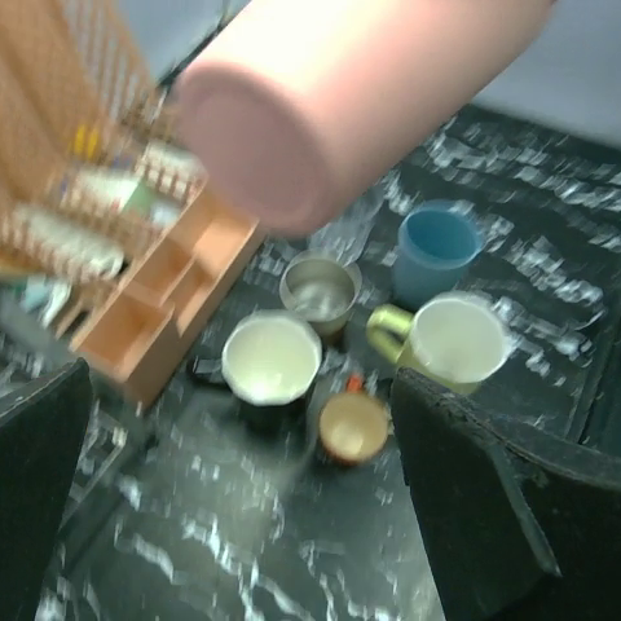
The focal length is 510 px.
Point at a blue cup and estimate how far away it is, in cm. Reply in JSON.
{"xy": [439, 239], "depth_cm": 55.3}
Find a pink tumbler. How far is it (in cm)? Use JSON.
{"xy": [312, 96], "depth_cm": 12.7}
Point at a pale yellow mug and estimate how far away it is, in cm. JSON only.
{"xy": [453, 342], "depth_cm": 47.7}
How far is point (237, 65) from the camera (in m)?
0.130
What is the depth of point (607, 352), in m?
0.542
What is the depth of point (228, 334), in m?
0.581
